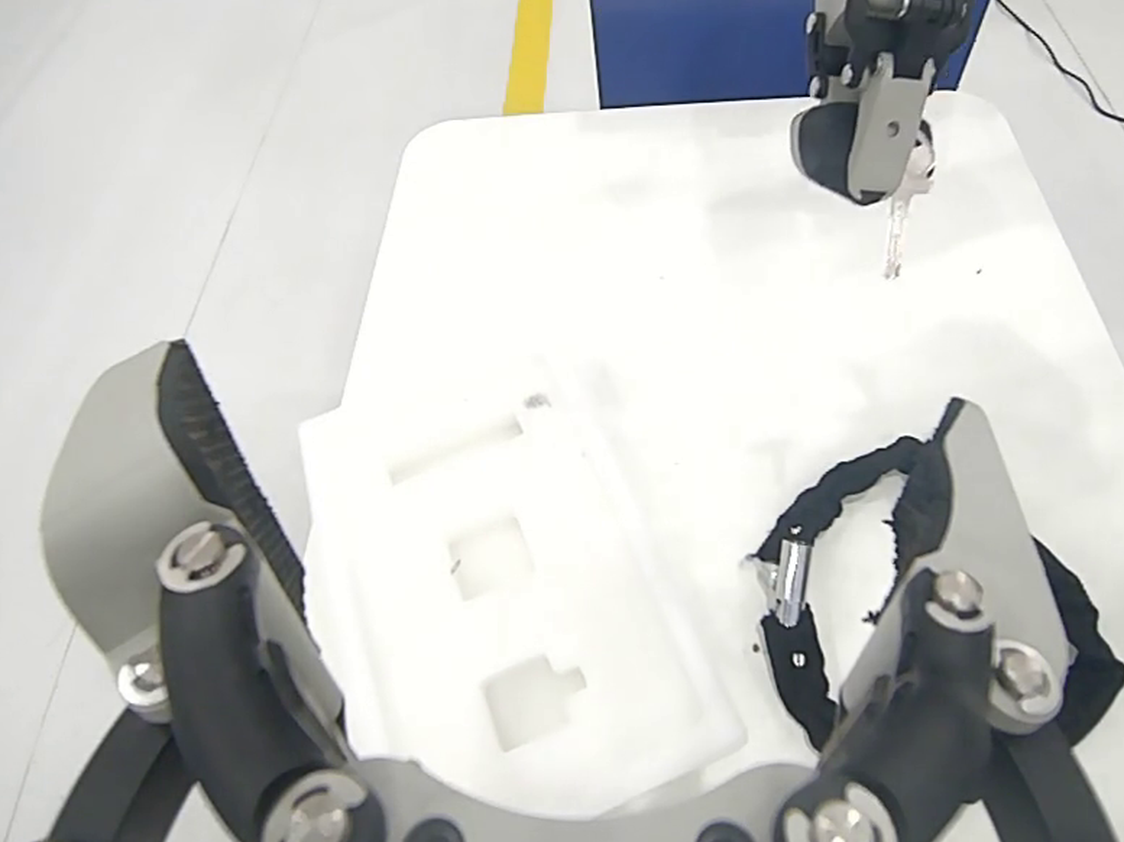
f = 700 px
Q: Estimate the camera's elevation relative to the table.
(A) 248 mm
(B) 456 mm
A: B
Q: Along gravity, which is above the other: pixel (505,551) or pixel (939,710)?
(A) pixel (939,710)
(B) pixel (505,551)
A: A
